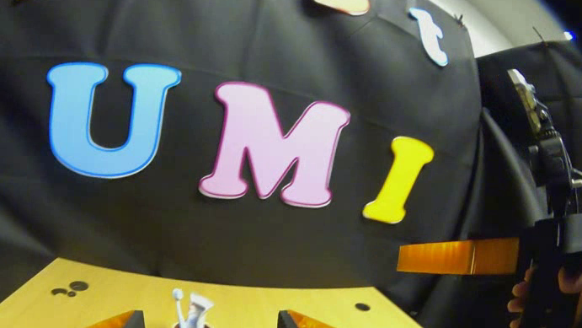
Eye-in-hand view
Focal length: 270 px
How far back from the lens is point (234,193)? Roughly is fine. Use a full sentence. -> The depth of point (234,193) is 26 inches.
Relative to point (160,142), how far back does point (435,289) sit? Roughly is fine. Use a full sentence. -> The depth of point (435,289) exceeds that of point (160,142) by 12 inches.
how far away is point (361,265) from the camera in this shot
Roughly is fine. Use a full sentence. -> Point (361,265) appears at a camera distance of 32 inches.
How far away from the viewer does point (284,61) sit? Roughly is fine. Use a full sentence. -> Seen from the camera, point (284,61) lies at a depth of 26 inches.
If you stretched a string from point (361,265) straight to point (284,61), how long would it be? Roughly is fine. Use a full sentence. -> The distance from point (361,265) to point (284,61) is 29 inches.
